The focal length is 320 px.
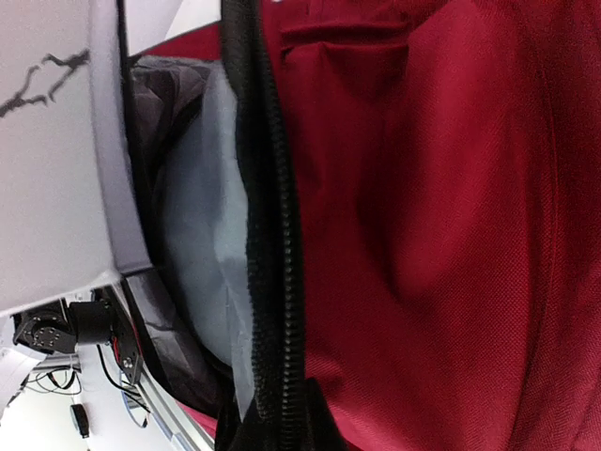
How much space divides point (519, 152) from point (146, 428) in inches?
19.51

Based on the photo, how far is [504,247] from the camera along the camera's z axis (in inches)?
4.07

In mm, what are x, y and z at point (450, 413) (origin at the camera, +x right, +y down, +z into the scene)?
(65, 78, 108)

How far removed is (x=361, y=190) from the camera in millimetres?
150

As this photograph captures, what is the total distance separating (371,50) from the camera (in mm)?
152

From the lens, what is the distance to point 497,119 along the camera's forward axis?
102 mm

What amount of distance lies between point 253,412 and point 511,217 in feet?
0.355

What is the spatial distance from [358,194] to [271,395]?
0.101m

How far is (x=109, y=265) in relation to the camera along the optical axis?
102 millimetres

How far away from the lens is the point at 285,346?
3.16 inches

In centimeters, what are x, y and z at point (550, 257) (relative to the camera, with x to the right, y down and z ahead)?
(9.5, 1.2, 9.4)

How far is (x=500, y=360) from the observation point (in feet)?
0.324

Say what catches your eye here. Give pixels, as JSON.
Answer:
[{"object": "zipper", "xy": [272, 282]}]

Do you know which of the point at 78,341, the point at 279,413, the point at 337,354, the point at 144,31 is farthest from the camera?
the point at 144,31

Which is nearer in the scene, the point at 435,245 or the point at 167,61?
the point at 435,245

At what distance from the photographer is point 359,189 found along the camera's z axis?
5.89 inches

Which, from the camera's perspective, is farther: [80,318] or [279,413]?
[80,318]

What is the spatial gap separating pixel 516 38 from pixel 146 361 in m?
0.327
